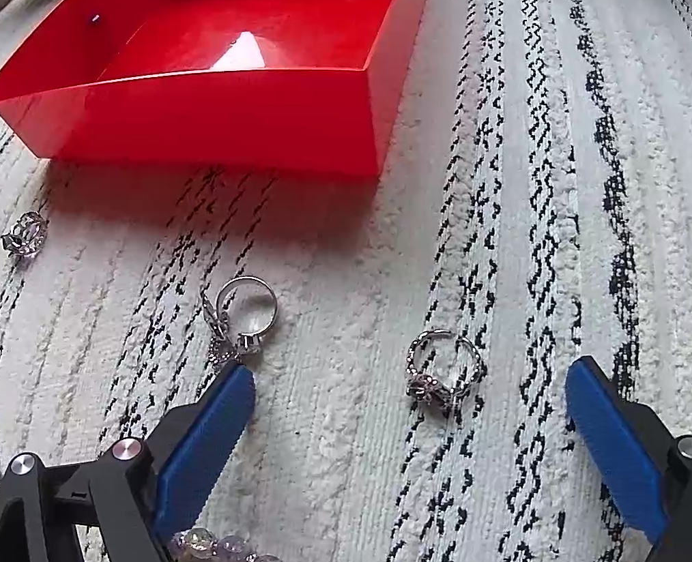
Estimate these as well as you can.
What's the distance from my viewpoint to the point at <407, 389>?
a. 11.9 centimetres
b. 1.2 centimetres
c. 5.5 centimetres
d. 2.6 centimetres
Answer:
a
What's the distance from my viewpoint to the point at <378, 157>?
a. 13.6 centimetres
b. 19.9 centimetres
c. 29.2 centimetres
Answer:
a
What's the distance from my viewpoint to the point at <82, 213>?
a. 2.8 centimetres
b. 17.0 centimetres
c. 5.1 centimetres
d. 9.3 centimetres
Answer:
b
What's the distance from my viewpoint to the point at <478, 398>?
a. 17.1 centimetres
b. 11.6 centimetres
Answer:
b
